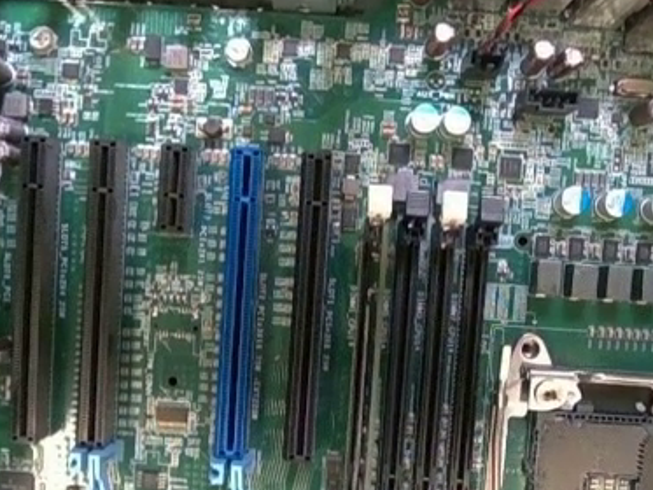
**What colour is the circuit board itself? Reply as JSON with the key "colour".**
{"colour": "green"}

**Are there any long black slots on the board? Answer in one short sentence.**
Yes, there are several long black slots.

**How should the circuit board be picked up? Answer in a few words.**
By its edges, with anti-static precautions.

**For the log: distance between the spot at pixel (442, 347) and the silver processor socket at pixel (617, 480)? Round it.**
7 cm

